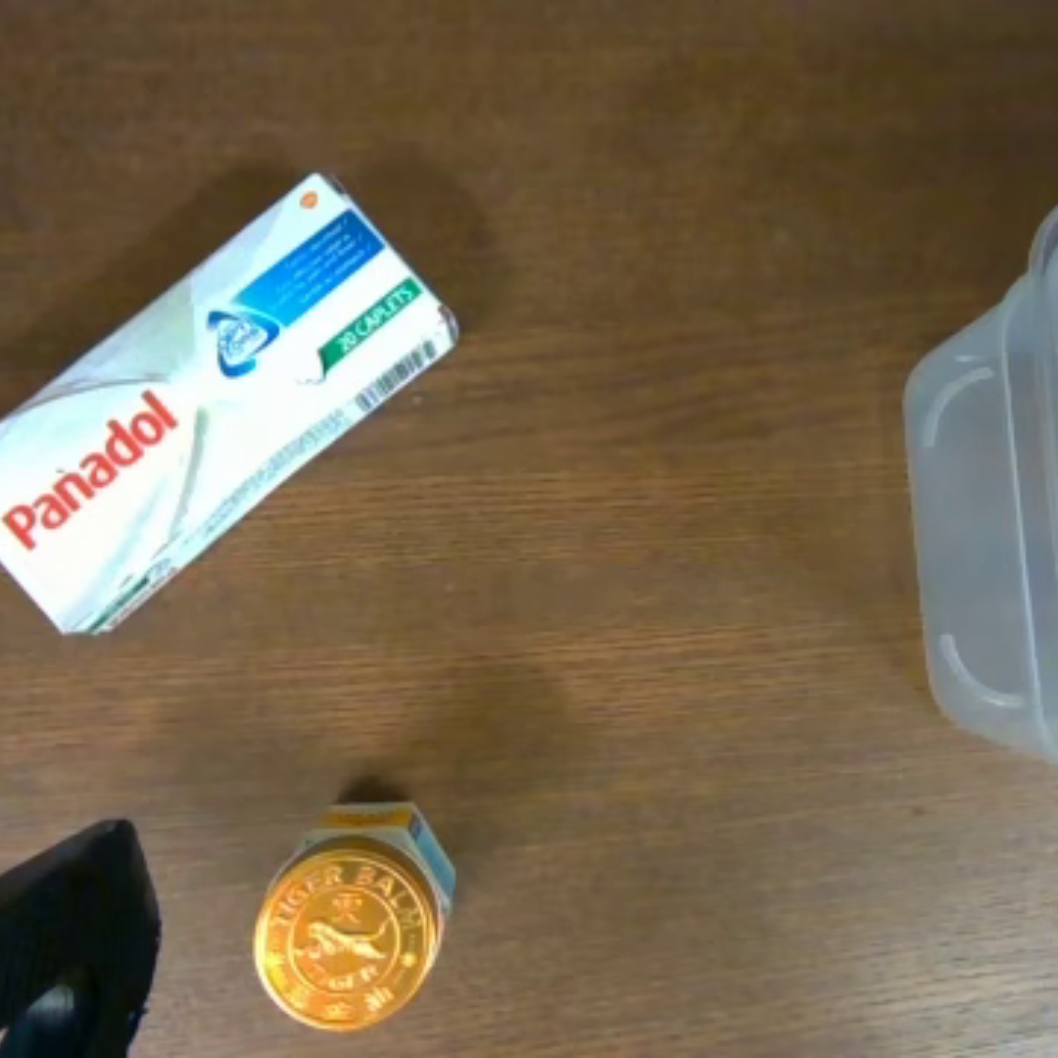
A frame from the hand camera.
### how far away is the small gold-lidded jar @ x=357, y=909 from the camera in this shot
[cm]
roughly 20.4 centimetres

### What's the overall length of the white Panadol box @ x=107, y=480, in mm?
roughly 119 millimetres

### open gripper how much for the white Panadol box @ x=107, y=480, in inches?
roughly 2.0 inches

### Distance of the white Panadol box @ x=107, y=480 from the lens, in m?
roughly 0.226 metres

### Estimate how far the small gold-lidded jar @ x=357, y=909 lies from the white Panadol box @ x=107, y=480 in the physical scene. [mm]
roughly 116 millimetres

